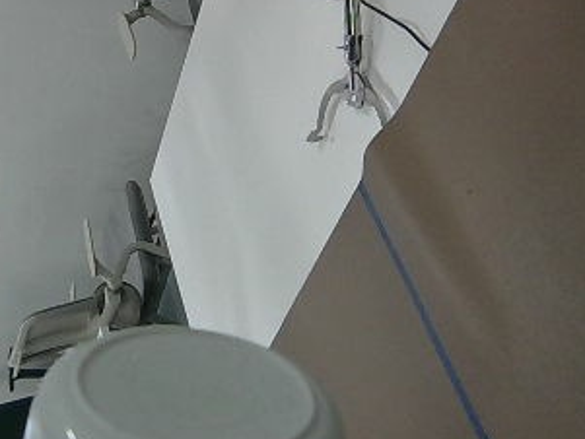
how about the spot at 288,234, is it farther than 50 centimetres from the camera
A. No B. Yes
B
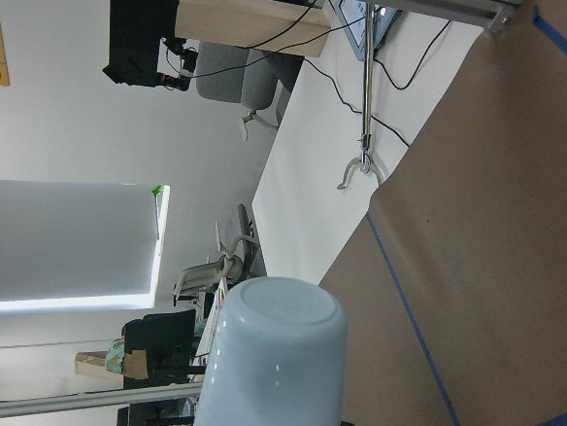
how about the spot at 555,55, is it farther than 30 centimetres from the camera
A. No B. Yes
B
